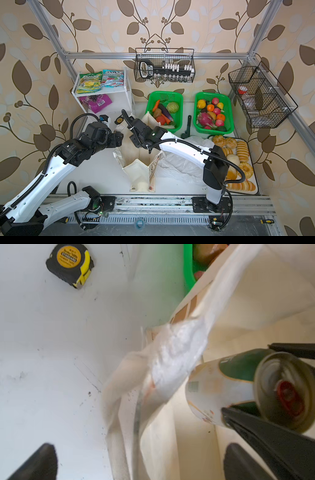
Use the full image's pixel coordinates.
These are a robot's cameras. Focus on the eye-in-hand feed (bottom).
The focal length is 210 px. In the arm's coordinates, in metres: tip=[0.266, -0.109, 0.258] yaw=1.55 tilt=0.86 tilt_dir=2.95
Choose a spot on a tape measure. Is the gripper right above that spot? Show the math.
Tape measure: pixel (72, 262)
Where the gripper would land: (139, 457)
Error right in the picture ~ -0.080 m
Error up in the picture ~ 0.261 m
Picture right, in the arm's axes = (cos(yaw), sin(yaw)) = (cos(1.55), sin(1.55)) = (0.021, 1.000)
Picture up, in the arm's axes = (-sin(yaw), cos(yaw)) = (-1.000, 0.021)
Move = error right * picture right + error up * picture up = -0.080 * (0.021, 1.000) + 0.261 * (-1.000, 0.021) = (-0.263, -0.075) m
Goal = tip + move = (0.266, -0.109) + (-0.263, -0.075) = (0.003, -0.184) m
Distance to move = sqrt((-0.263)**2 + (-0.075)**2) = 0.273 m
Lined up (within 0.02 m)? 0.273 >= 0.02, so no
